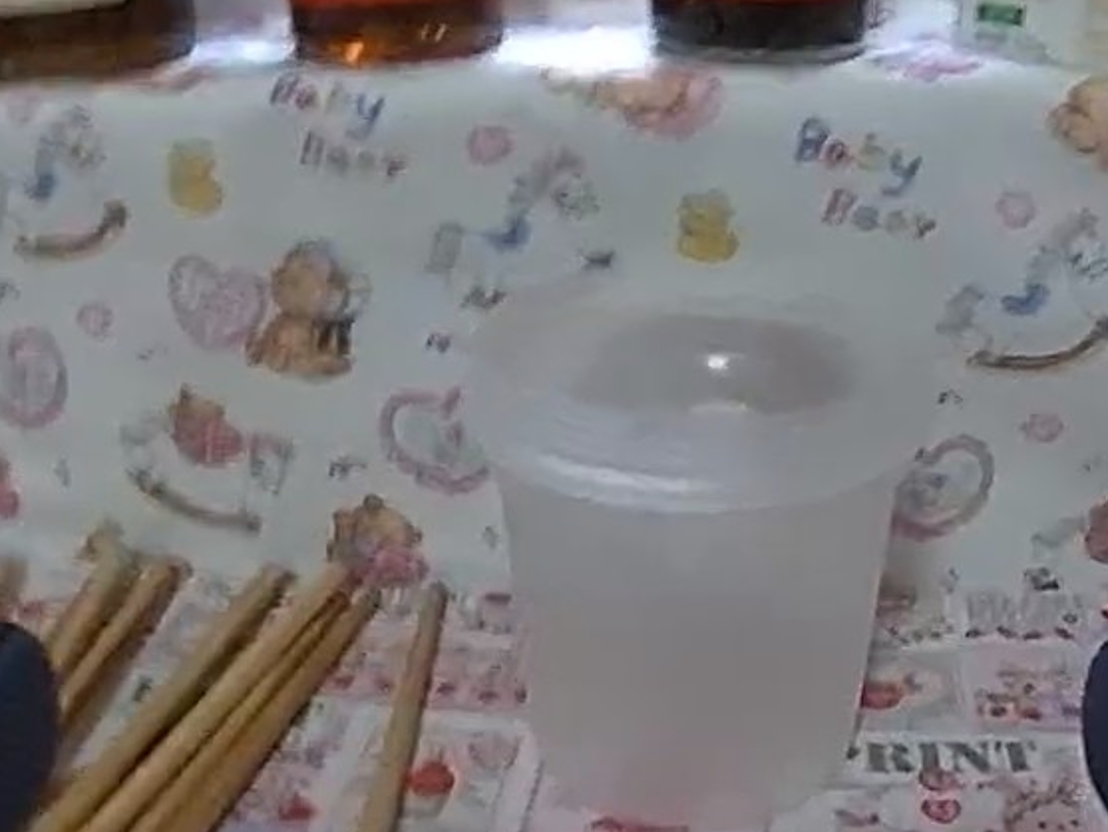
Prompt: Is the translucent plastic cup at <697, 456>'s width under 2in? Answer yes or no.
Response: no

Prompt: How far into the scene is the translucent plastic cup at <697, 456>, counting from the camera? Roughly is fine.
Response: Depth: 21cm.

